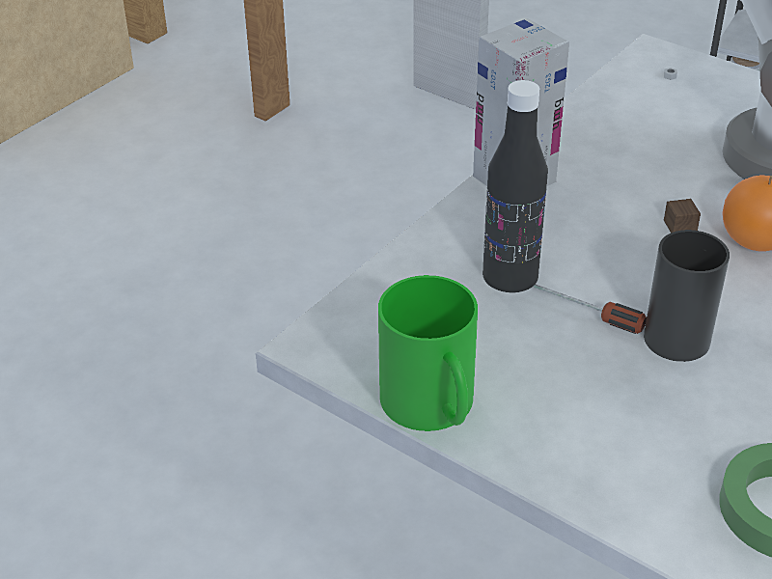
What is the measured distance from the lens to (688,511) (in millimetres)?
1077

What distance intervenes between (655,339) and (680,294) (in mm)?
69

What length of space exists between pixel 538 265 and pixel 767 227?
0.804 ft

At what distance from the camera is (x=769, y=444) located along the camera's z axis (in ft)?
3.62

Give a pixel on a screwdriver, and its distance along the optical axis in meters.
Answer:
(611, 313), 1.248 meters

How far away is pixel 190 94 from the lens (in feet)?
11.10

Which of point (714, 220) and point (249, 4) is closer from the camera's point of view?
point (714, 220)

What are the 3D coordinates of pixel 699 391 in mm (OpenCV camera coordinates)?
(302, 98, 1190)

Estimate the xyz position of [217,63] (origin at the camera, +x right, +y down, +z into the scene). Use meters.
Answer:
(-0.480, -0.644, 3.510)

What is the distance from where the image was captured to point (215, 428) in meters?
2.42

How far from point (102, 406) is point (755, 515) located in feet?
5.51

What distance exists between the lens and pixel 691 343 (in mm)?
1205

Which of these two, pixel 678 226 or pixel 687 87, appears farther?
pixel 687 87

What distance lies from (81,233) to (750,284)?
194.9cm

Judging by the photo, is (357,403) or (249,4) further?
(249,4)

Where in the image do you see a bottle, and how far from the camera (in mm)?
(515, 197), 1224 mm

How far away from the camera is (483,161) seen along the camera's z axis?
1.44 m

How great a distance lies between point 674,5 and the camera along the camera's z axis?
374.9 centimetres

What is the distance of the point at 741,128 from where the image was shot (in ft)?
4.84
